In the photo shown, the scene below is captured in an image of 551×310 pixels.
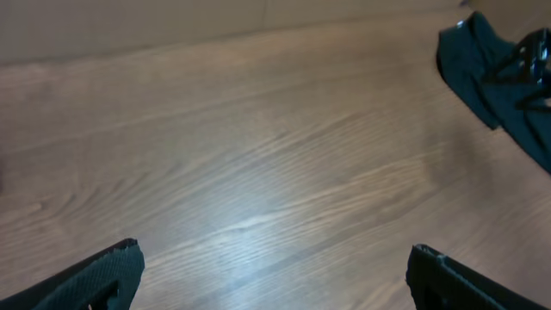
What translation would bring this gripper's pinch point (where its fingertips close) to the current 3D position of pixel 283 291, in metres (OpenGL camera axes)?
(0.010, -0.150, -0.282)

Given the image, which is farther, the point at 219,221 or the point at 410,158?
the point at 410,158

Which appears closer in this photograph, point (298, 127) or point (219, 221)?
point (219, 221)

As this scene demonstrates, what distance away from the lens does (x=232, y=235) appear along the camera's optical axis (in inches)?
15.66

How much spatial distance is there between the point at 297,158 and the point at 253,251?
0.169 metres

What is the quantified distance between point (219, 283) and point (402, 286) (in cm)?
26.9

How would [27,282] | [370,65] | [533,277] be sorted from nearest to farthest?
[27,282]
[533,277]
[370,65]

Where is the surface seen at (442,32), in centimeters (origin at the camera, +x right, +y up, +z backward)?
(45.7, 34.0, -76.1)

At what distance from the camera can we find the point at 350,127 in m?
0.536

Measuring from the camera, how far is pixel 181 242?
379 mm

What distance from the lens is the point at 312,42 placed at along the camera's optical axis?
2.069ft

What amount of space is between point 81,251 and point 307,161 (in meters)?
0.346

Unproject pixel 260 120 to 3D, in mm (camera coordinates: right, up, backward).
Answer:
(-29, 64, -501)

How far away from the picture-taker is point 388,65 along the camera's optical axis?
648 mm

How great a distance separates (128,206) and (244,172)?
6.73 inches

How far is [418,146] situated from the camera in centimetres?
55.0

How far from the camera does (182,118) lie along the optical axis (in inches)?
18.54

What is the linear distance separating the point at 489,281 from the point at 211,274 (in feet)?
1.163

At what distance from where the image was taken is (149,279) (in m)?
0.351

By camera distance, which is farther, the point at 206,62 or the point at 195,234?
the point at 206,62

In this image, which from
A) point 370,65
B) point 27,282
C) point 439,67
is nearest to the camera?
point 27,282

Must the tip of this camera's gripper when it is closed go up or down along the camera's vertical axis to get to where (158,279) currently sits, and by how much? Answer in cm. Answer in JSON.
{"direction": "down", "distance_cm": 12.3}

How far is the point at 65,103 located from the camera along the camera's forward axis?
0.439 metres

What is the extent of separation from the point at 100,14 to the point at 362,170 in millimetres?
505

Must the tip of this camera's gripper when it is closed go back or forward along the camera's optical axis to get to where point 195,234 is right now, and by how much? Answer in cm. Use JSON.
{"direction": "forward", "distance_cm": 29.2}

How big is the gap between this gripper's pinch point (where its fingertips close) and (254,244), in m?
0.318

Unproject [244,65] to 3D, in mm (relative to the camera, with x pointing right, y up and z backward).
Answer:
(-65, 180, -556)
